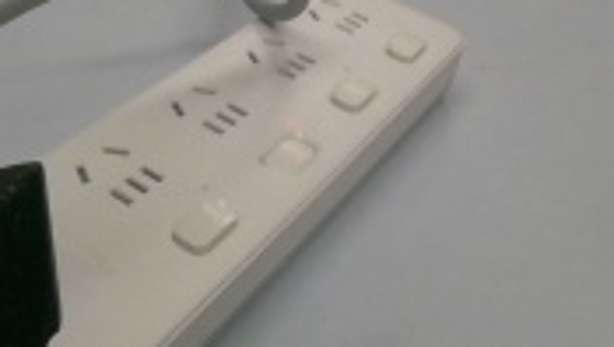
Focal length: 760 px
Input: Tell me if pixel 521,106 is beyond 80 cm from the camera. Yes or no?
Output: no
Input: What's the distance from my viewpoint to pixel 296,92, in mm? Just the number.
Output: 265
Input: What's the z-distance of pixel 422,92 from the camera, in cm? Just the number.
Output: 28.9
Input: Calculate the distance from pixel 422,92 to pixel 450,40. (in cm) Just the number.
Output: 3.5
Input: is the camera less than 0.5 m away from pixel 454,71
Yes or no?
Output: yes
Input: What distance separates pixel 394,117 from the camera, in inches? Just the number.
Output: 10.6
